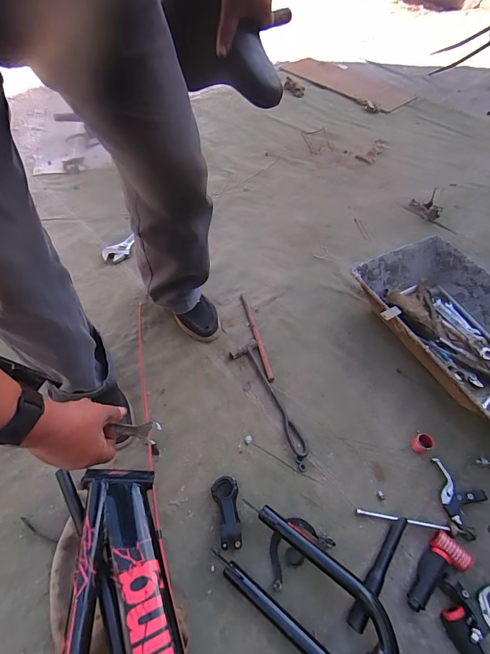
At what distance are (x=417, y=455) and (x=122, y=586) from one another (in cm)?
58.9

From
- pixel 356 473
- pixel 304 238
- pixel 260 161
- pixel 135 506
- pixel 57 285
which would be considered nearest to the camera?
pixel 57 285

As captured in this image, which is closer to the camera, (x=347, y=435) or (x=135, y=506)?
(x=135, y=506)

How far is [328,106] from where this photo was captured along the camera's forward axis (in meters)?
1.665

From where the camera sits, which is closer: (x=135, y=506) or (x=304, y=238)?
(x=135, y=506)

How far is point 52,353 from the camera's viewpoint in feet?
1.668

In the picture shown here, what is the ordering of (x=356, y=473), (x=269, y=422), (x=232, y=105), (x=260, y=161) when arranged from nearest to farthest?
(x=356, y=473) → (x=269, y=422) → (x=260, y=161) → (x=232, y=105)

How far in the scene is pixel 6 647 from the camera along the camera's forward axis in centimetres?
52.8

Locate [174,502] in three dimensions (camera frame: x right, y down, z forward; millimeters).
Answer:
(-136, 338, 656)

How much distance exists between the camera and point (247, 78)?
56.9cm

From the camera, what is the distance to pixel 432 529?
0.612 m

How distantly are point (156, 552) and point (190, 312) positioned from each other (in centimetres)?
51.5

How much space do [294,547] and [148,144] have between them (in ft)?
2.273

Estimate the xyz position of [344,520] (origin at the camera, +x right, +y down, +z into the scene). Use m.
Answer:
(0.185, 0.361, 0.635)

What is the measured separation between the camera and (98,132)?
495mm

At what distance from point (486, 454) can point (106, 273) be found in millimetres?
1036

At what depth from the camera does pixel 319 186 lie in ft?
4.255

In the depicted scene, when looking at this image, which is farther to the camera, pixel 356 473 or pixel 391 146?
pixel 391 146

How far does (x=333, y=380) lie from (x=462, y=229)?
76.4 centimetres

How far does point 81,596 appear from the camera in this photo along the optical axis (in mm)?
502

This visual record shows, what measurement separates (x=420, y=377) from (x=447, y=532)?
322mm

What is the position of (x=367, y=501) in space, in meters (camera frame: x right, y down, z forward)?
(0.234, 0.333, 0.651)

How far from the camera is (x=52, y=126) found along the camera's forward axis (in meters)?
1.302
